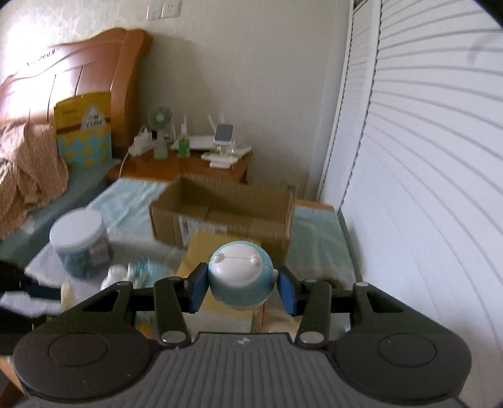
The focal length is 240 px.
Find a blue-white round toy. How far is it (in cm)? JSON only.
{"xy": [240, 276], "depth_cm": 12.2}
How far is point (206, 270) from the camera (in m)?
0.13
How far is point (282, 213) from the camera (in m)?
0.44
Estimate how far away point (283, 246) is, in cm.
32.5
